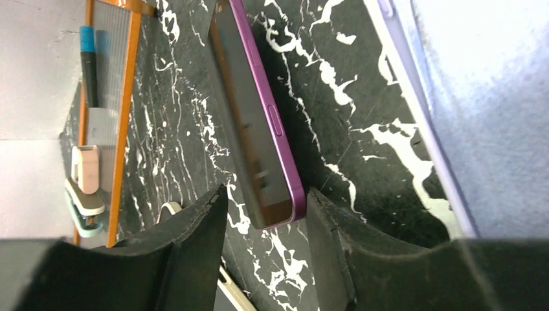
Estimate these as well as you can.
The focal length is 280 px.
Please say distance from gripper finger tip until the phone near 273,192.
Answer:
5 millimeters.
